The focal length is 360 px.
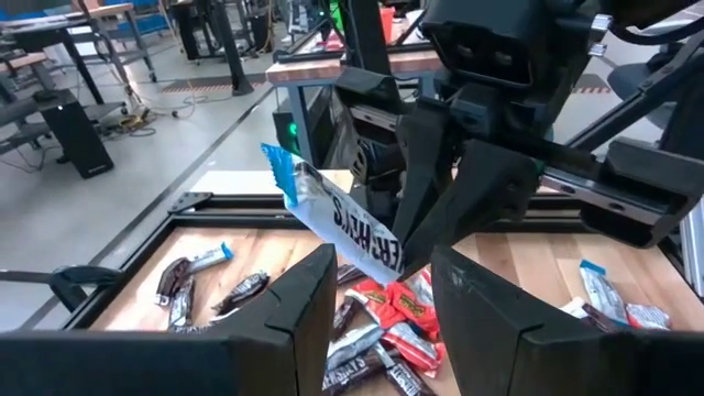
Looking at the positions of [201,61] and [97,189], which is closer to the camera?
[97,189]

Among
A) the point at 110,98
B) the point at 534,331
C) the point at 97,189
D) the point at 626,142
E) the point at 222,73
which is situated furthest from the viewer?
the point at 222,73

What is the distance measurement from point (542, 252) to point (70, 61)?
493.8 cm

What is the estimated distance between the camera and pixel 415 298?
406 millimetres

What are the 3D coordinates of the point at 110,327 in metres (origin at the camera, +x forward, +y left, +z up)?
(0.457, 0.316, -0.164)

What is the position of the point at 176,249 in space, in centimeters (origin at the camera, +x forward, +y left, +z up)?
(57.5, 28.8, -7.8)

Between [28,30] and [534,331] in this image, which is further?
[28,30]

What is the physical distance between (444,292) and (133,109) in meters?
4.661

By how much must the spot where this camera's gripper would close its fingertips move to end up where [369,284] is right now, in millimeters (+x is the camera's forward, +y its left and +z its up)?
(348, -9, -88)

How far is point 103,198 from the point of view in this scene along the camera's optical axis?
2.596 meters

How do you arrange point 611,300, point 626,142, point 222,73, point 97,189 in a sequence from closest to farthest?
point 626,142, point 611,300, point 97,189, point 222,73

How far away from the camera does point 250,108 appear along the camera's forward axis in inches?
150.33

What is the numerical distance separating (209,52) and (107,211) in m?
3.681

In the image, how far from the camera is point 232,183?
2.332 ft

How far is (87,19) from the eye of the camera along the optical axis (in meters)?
3.492

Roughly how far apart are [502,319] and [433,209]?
0.111 meters

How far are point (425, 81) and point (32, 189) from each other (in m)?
3.240

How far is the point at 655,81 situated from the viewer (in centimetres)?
37.8

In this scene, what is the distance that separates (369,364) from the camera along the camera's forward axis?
1.184 feet

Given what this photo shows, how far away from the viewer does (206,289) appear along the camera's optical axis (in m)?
0.493

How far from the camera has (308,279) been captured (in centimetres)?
7.9

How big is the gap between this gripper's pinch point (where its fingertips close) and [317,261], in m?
0.028

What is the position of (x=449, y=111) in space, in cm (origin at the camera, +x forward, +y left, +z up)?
(18.2, -4.9, 4.6)

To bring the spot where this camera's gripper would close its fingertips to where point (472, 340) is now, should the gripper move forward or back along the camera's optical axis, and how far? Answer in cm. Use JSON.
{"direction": "back", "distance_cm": 3.3}

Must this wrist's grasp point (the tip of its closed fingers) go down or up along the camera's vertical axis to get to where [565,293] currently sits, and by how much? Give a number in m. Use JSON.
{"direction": "down", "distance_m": 0.090}

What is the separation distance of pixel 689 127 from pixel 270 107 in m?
3.735

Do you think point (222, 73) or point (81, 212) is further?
point (222, 73)
